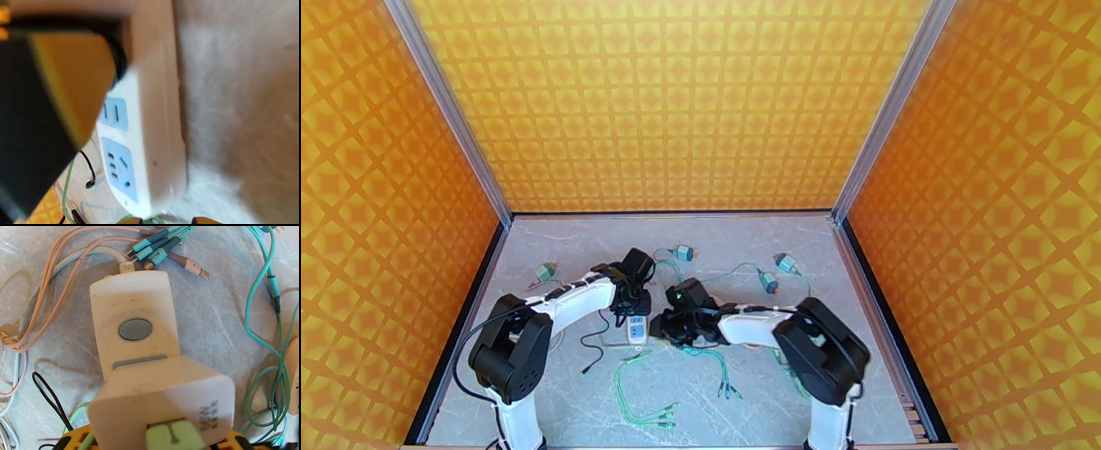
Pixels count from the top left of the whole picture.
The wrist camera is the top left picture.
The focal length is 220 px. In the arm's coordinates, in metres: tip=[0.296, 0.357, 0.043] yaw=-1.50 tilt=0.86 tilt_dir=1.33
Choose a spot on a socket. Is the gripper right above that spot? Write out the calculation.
Socket: at (149, 136)
Going straight down, the gripper lands at: (211, 191)
Gap right in the image ≈ -0.021 m
Gap up in the image ≈ 0.033 m
Image right, in the arm's axes = (cos(yaw), sin(yaw)) = (cos(-1.50), sin(-1.50)) = (0.071, -0.997)
Image up, in the arm's axes = (-sin(yaw), cos(yaw)) = (0.997, 0.071)
Move = gap right * image right + gap up * image up = -0.021 * (0.071, -0.997) + 0.033 * (0.997, 0.071) = (0.031, 0.023) m
Target = tip + move = (0.296, 0.357) + (0.031, 0.023) = (0.327, 0.380) m
Length of the move = sqrt(0.031^2 + 0.023^2) = 0.039 m
Lined up (within 0.02 m)? 0.039 >= 0.02, so no
